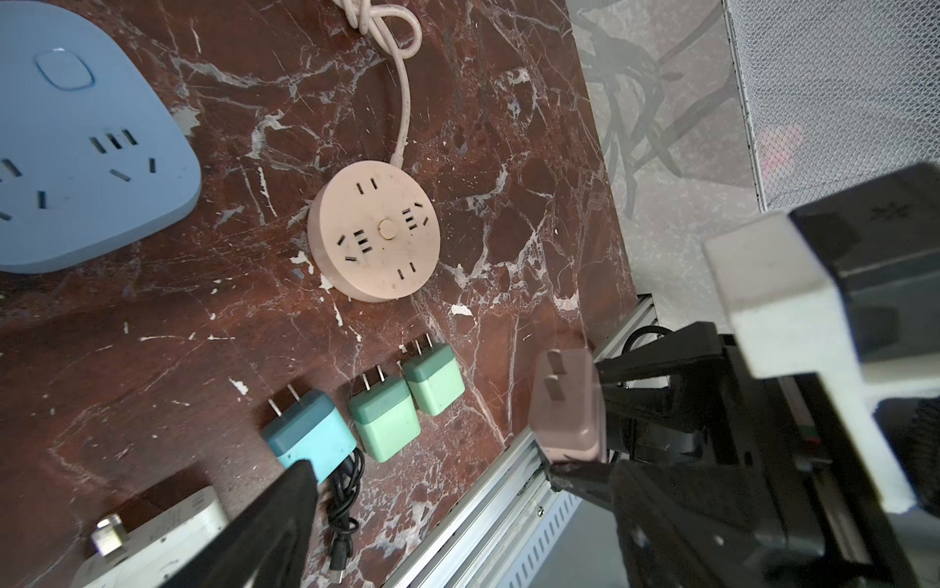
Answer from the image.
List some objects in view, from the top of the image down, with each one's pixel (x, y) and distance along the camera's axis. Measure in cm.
- round pink power strip: [374, 232], 25.0 cm
- green charger: [434, 379], 27.8 cm
- green charger: [384, 415], 24.6 cm
- blue charger: [312, 429], 21.2 cm
- black cable: [345, 480], 24.0 cm
- white power strip: [153, 551], 15.8 cm

